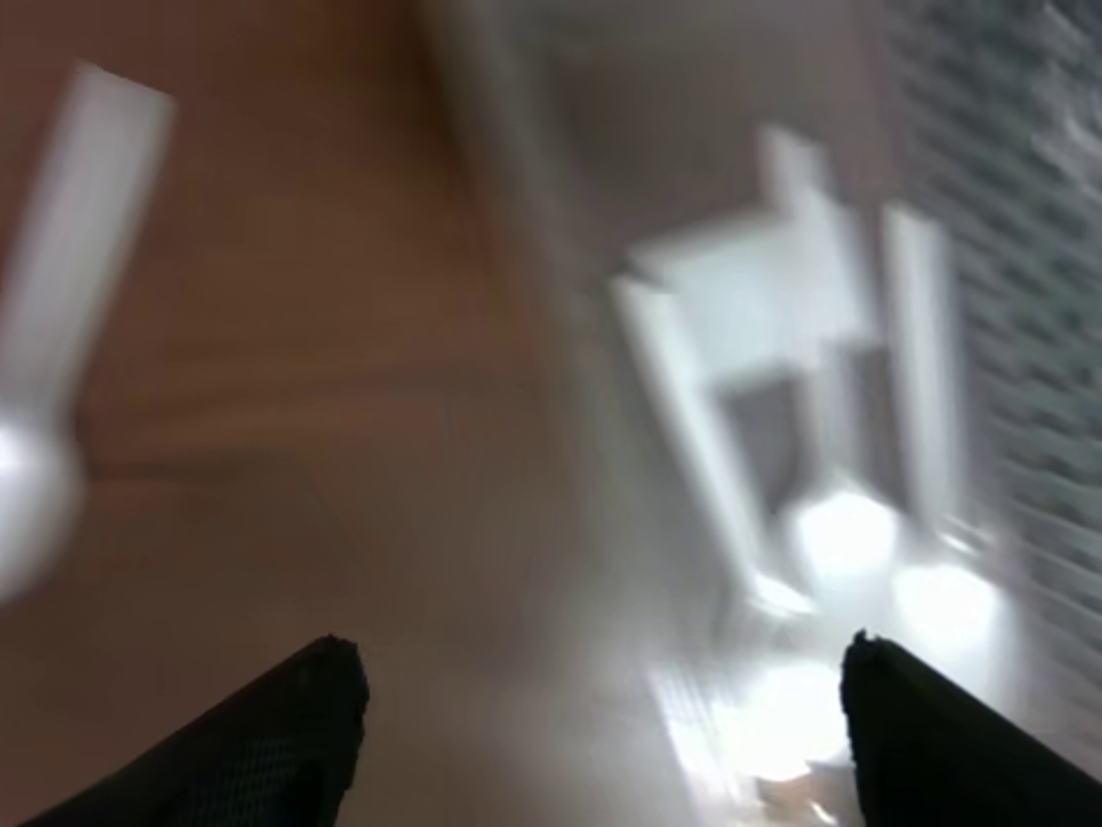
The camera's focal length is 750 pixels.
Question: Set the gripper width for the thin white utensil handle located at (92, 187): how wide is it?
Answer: 0.03 m.

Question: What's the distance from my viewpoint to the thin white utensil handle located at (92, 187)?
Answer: 0.22 m.

